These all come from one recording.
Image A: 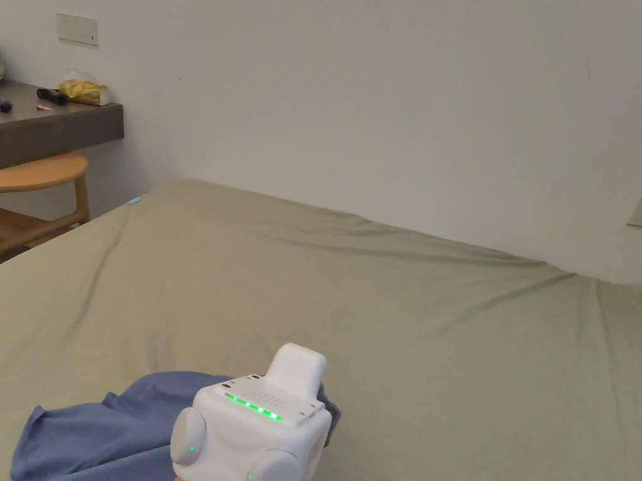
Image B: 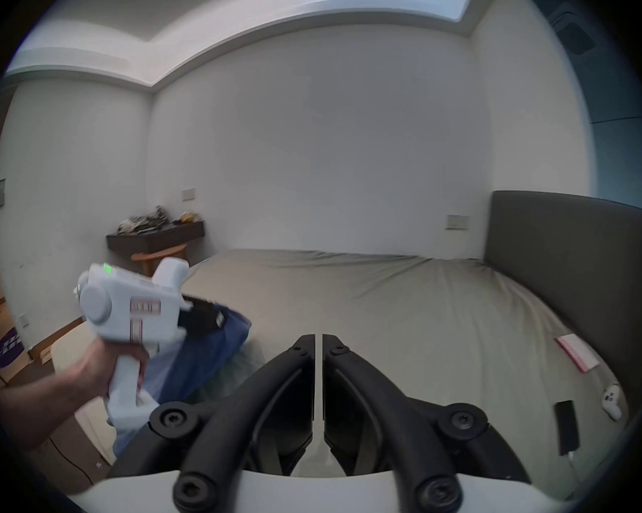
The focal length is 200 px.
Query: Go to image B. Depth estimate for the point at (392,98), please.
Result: About 3.4 feet.
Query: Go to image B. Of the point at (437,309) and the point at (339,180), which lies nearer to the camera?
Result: The point at (437,309).
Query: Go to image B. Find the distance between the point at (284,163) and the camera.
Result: About 4.3 feet.
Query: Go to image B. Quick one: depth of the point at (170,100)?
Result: About 4.4 feet.
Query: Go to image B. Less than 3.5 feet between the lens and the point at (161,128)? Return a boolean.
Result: False
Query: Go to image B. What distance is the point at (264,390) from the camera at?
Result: About 0.2 feet.
